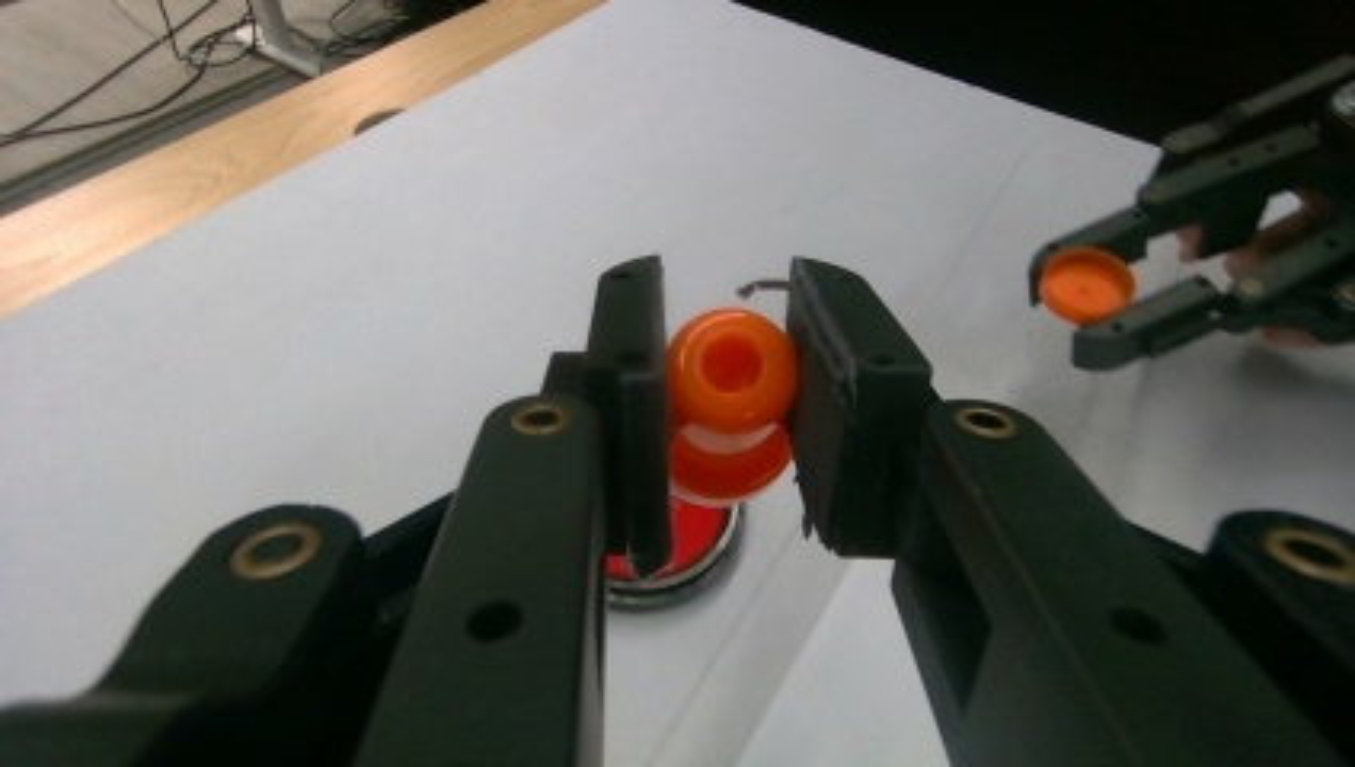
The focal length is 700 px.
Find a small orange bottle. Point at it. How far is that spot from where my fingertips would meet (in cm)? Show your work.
Where the fingertips would meet: at (708, 353), depth ≈ 10.8 cm
Small orange bottle: at (730, 353), depth ≈ 10.4 cm
Ahead = object depth − fingertip depth = 10.4 − 10.8 = -0.4 cm
Right of the fingertips ≈ 0.3 cm
Down from the fingertips ≈ 0.0 cm
Distance = √(ahead² + right² + down²) = √((-0.4)² + 0.3² + 0.0²) = 0.5 cm
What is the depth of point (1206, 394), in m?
0.291
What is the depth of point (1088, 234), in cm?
23.5
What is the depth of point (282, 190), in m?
0.330
